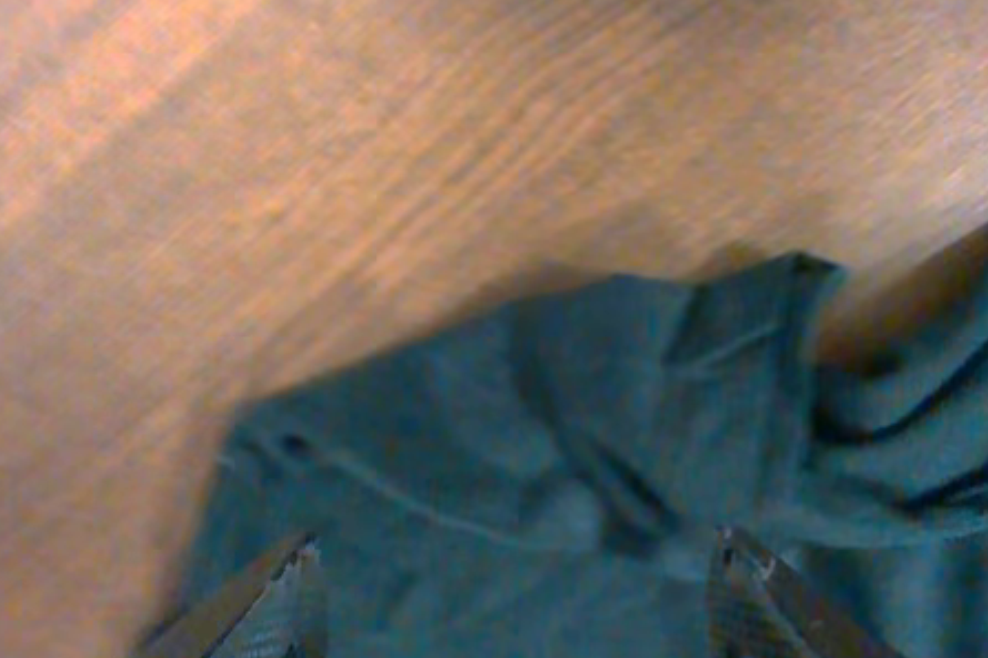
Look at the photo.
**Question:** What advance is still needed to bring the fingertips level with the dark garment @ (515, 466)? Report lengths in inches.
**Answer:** 4 inches

